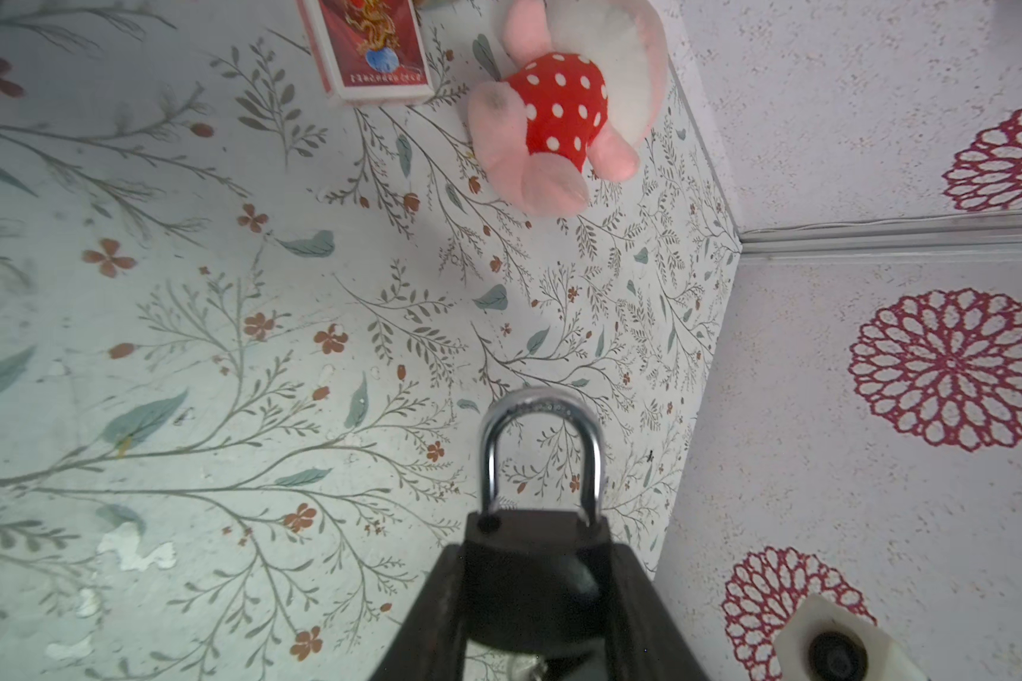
### Does the dark padlock at [536, 555] stretch wider than 1.9 centimetres?
Yes.

